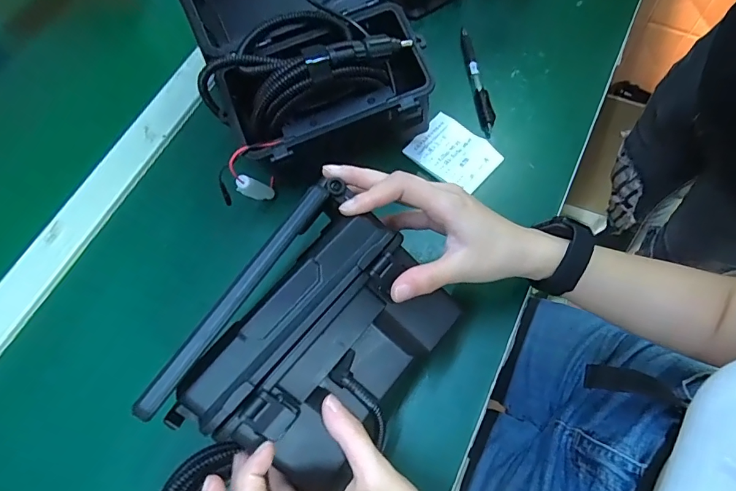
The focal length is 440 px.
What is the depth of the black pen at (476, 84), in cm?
50.0
